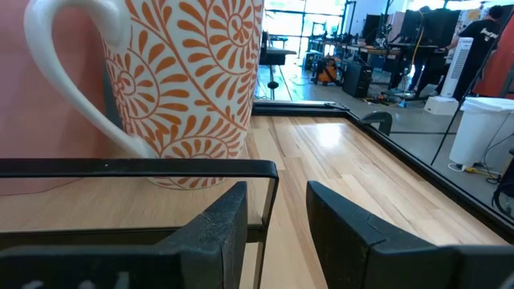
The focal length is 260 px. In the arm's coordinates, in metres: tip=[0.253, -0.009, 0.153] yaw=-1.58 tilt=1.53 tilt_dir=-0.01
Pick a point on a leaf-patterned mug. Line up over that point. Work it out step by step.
Leaf-patterned mug: at (182, 43)
Where the gripper would land: (279, 191)
Error right in the image ≈ -0.044 m
Error up in the image ≈ 0.023 m
Image right, in the arm's axes = (cos(yaw), sin(yaw)) = (cos(-1.58), sin(-1.58)) = (-0.009, -1.000)
Image up, in the arm's axes = (-sin(yaw), cos(yaw)) = (1.000, -0.009)
Move = error right × image right + error up × image up = -0.044 × (-0.009, -1.000) + 0.023 × (1.000, -0.009) = (0.023, 0.044) m
Target = tip + move = (0.253, -0.009) + (0.023, 0.044) = (0.276, 0.035) m
Distance to move = √(0.023² + 0.044²) = 0.050 m
Lined up already (within 0.02 m)? 0.050 ≥ 0.02, so no
